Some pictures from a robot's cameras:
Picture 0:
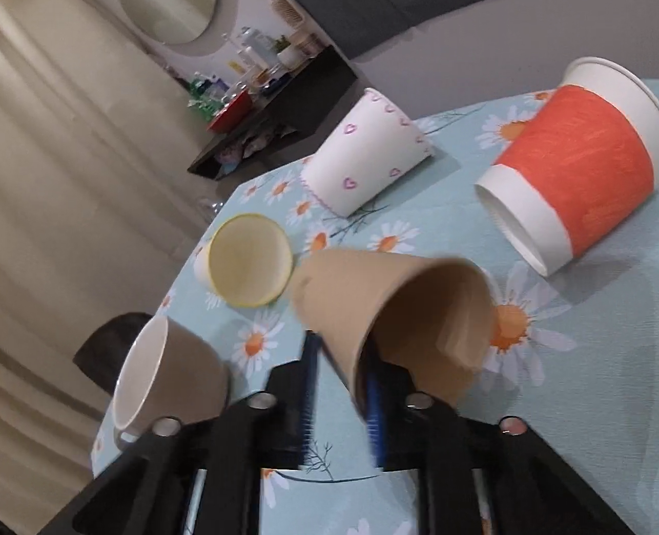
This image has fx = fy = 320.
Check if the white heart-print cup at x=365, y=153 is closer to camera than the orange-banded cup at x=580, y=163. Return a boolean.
false
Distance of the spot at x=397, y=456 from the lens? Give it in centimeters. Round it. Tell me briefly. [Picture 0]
Around 7 centimeters.
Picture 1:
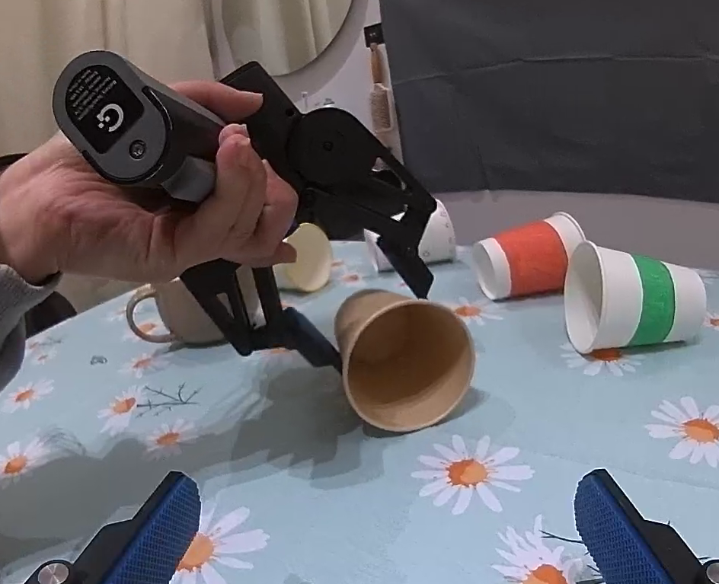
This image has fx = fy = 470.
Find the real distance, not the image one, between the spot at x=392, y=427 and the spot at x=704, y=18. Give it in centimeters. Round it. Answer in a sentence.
I'd say 102 centimeters.
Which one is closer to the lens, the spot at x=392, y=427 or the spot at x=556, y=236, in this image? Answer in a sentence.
The spot at x=392, y=427 is nearer.
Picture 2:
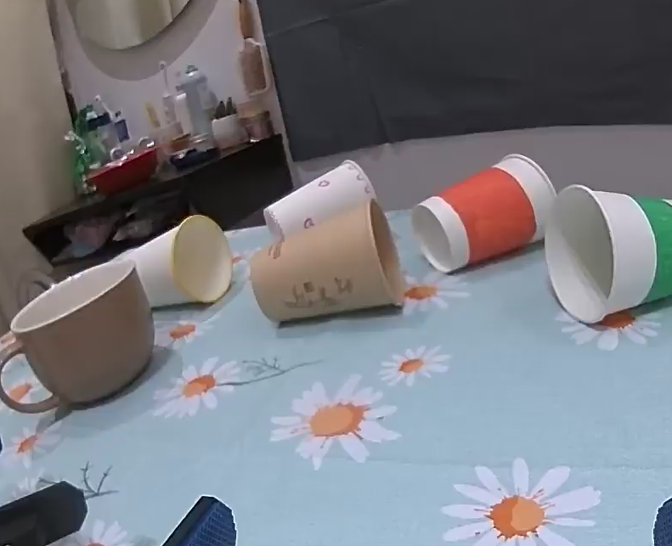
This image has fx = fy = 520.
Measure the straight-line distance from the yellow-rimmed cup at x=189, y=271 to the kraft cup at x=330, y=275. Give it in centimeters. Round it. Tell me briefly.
Straight line: 15 centimeters.
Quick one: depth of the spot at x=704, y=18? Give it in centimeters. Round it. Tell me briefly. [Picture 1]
Approximately 64 centimeters.
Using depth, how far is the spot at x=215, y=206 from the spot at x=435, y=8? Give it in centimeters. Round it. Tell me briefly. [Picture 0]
~104 centimeters
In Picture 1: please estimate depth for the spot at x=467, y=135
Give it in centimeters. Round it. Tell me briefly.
About 108 centimeters from the camera.
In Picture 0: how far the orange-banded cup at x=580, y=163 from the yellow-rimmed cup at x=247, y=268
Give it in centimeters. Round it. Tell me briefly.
~23 centimeters
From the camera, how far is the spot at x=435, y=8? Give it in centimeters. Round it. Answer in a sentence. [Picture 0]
The depth is 52 centimeters.
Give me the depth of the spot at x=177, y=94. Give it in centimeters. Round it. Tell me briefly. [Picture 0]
About 105 centimeters.
